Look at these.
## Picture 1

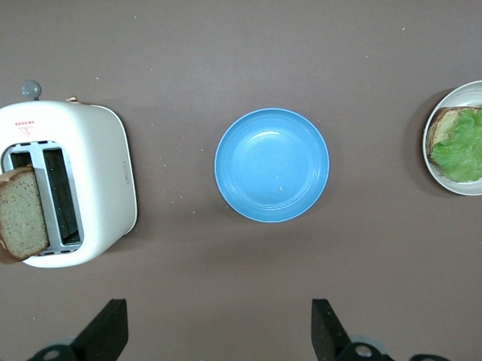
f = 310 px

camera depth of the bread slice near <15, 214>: 36.3 cm
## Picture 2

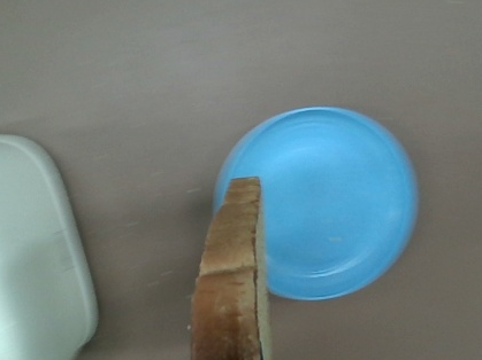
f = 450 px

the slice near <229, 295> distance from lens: 12.2 cm
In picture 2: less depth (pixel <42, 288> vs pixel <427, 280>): pixel <42, 288>
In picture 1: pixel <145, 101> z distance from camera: 54.3 cm
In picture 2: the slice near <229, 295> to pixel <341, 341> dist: 41.8 cm
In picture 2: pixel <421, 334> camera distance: 49.6 cm
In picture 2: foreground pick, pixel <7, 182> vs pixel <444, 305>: pixel <7, 182>
